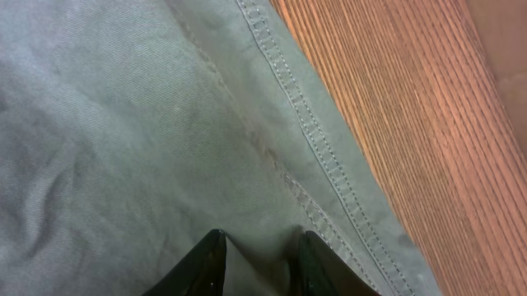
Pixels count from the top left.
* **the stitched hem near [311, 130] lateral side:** Right.
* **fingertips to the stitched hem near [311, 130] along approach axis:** 70mm.
